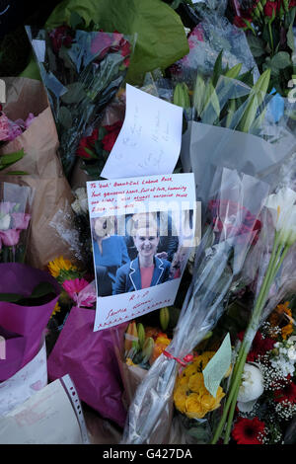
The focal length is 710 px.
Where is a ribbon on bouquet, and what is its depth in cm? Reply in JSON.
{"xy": [179, 359], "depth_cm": 125.9}
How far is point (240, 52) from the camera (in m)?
1.621
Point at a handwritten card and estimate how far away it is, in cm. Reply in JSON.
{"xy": [140, 242], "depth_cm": 129.1}
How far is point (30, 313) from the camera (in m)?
1.148
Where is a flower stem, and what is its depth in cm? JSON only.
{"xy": [249, 337], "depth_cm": 127.7}
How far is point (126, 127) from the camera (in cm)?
131.4
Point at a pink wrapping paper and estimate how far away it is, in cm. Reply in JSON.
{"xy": [90, 363], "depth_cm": 130.4}
